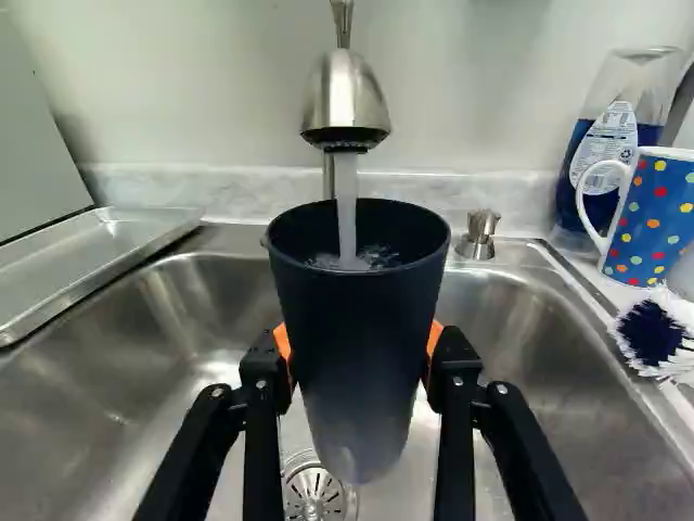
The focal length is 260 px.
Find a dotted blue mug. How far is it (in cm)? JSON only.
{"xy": [652, 228], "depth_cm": 25.9}
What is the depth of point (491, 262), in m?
0.347
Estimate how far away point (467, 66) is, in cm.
34.8
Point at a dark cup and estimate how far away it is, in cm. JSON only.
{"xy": [358, 325], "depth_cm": 8.7}
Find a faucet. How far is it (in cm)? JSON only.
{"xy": [345, 111], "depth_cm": 12.6}
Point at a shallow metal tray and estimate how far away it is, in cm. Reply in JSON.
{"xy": [61, 263], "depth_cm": 34.6}
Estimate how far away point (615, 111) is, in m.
0.287
